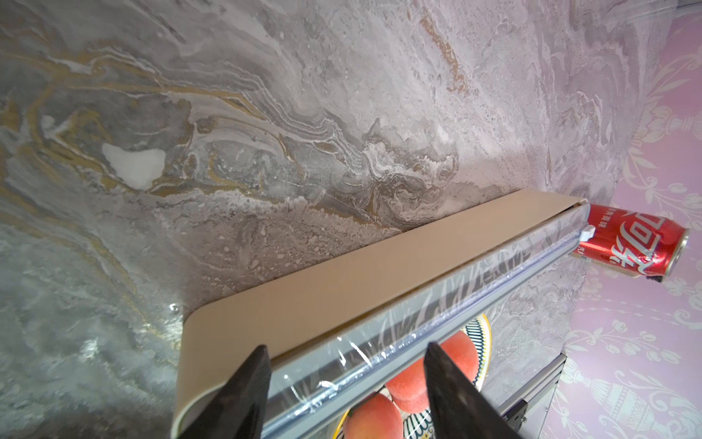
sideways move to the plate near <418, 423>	Right: 8 cm
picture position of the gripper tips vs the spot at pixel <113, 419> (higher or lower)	Higher
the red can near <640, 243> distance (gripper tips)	37 cm
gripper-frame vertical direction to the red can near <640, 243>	Down
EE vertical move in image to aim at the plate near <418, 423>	Down
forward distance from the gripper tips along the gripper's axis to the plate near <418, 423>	9 cm
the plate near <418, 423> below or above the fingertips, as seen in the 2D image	Below
